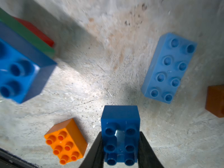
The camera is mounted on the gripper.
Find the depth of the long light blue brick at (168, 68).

Around 9.4 cm.

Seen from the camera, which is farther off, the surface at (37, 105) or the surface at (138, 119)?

The surface at (37, 105).

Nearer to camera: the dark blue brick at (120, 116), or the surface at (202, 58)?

The dark blue brick at (120, 116).

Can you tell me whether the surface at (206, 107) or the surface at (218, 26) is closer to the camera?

The surface at (218, 26).

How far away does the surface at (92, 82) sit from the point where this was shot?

Around 12.3 cm.

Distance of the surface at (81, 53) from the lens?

Around 11.5 cm.

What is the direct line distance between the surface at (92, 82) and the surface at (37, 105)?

Around 8.4 cm.

